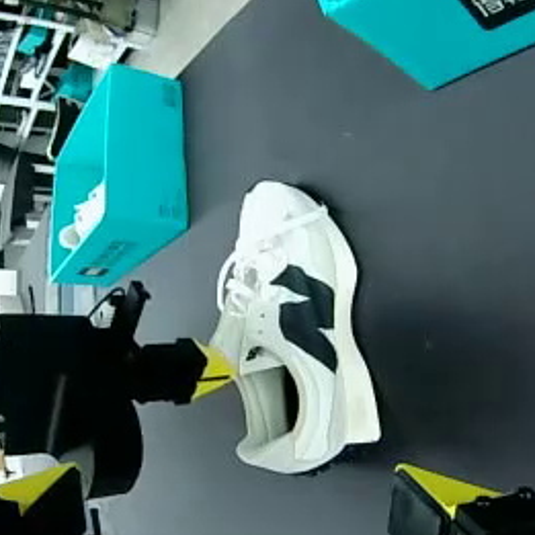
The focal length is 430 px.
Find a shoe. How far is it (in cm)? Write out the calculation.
Pixel: (285, 283)
Edges: (211, 338), (349, 317)
Size in pixels = sqrt((349 - 211)^2 + (338 - 317)^2) = 140 px
Actual size: about 12.6 cm
Distance = focal length * actual size / size in pixels = 430 * 12.6 / 140 = 38.7 cm
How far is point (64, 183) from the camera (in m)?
0.896
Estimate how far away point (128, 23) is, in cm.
269.4
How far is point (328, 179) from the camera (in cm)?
42.2
